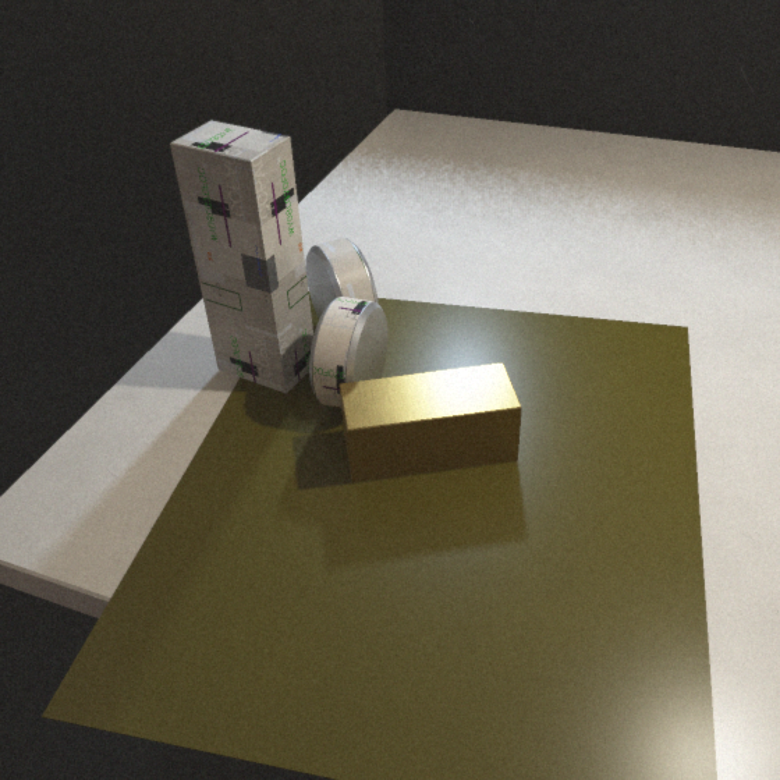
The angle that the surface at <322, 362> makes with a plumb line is 25°.
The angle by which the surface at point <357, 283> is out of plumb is 37°.
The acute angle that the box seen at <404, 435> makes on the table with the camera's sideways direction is 9°.
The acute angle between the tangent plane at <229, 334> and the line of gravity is 0°.
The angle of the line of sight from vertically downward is 51°.
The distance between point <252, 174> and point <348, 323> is 0.125 m.
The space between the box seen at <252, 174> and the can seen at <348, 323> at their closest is 0.028 m.
